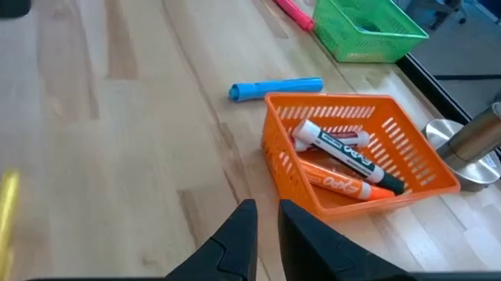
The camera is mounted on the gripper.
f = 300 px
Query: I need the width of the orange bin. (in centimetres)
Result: about 16 centimeters
